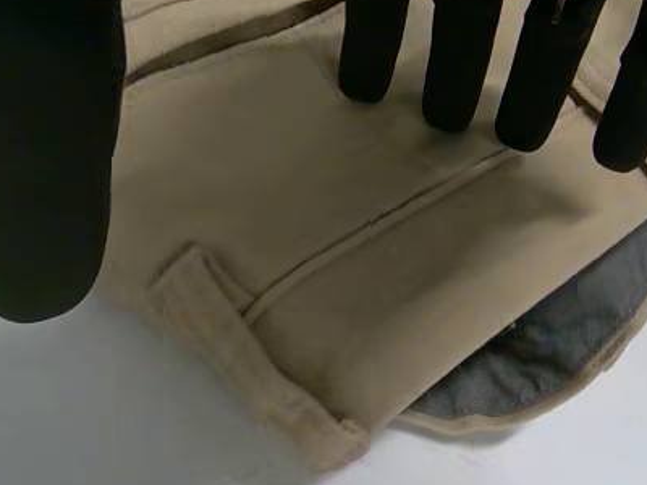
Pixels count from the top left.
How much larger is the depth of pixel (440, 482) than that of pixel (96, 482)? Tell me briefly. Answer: 6.5 centimeters farther.
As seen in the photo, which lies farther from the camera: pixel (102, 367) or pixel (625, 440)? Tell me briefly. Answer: Pixel (625, 440), by depth.
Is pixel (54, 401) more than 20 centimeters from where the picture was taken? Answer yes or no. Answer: No
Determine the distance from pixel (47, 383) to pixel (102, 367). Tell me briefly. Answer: Best guess: 1.3 centimeters.
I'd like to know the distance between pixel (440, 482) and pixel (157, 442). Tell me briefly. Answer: About 9.4 centimeters, straight-line.
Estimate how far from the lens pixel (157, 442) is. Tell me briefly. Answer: Around 14.1 centimeters.
